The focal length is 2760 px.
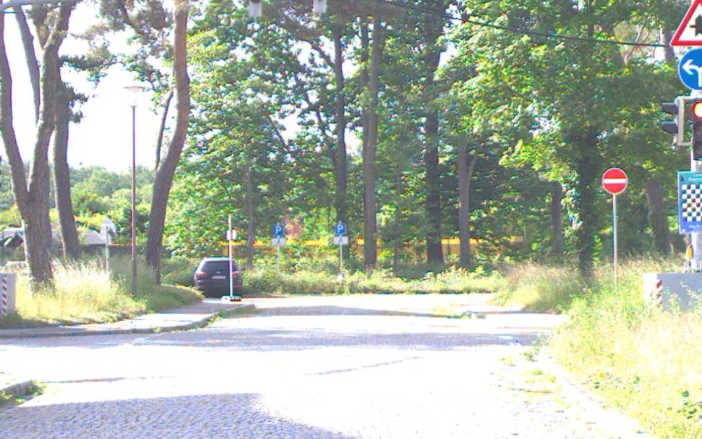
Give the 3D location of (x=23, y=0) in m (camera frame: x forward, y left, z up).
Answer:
(61.93, 7.30, 4.86)

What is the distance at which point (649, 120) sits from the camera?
232ft

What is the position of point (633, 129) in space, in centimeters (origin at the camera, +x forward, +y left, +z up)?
(7188, -738, 234)

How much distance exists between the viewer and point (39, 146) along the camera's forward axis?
62063 mm

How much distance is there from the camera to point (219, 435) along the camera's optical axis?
22.1m

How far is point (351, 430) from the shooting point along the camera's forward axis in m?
22.3

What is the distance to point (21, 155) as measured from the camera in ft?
182

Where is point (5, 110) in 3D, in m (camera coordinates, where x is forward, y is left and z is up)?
(55.31, 6.90, 2.16)

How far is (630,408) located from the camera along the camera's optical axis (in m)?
25.8

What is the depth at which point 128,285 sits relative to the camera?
62.2m

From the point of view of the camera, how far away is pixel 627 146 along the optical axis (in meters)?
63.7

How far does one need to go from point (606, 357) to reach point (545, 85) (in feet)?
127

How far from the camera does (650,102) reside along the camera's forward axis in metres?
65.0
